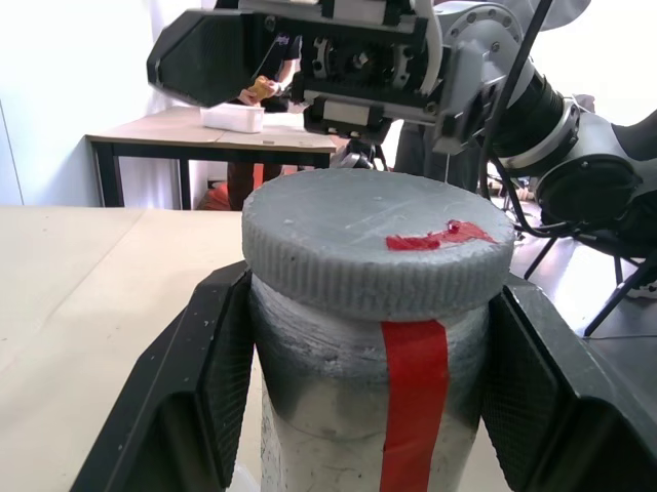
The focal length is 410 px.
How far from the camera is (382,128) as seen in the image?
0.554ft

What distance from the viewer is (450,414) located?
7.2 centimetres

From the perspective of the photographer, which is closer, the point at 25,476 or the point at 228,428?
the point at 228,428

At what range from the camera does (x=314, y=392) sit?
7.0cm

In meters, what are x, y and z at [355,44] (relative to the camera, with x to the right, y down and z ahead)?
(0.011, -0.078, 0.153)

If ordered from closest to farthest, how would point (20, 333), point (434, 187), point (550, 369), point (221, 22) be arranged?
point (550, 369) → point (434, 187) → point (221, 22) → point (20, 333)

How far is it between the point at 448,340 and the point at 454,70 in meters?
0.114

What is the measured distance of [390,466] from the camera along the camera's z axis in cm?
7.4

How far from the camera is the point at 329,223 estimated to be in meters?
0.070

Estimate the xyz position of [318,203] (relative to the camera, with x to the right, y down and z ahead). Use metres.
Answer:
(-0.002, -0.009, 0.079)

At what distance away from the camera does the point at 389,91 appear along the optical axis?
0.159 metres

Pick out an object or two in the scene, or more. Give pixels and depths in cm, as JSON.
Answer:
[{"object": "lid", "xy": [375, 240], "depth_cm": 6.5}]

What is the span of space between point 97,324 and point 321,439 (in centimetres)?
35.0

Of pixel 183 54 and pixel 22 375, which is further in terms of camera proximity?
pixel 22 375

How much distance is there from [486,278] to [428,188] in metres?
0.034

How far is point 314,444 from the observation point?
0.076 m

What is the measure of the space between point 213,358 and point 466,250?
0.044m

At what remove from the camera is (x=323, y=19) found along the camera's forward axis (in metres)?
0.149
